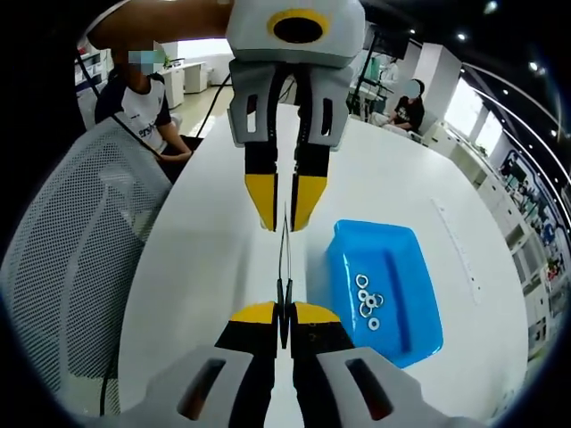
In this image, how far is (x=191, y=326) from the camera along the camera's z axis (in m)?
0.15

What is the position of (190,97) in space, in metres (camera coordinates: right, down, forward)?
(-1.893, -2.348, 2.780)

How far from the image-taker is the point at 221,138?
38.3 centimetres

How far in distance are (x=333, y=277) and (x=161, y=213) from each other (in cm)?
24.6

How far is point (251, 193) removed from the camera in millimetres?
130

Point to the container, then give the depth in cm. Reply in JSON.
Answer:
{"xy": [385, 290], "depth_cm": 20.9}

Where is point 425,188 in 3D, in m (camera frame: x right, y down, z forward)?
(0.378, -0.080, 0.413)

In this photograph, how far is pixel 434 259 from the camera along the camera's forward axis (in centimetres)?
26.0

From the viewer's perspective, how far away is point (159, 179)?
0.24m

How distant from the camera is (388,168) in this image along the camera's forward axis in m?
0.43

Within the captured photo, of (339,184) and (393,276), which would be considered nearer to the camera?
(393,276)

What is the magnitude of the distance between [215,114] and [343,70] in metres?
2.67

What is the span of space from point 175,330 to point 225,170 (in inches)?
10.23

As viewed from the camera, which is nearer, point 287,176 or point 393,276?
point 393,276

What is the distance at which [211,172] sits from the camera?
0.30 metres

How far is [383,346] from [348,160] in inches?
14.71

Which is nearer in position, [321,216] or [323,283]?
[323,283]

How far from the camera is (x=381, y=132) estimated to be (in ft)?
2.06
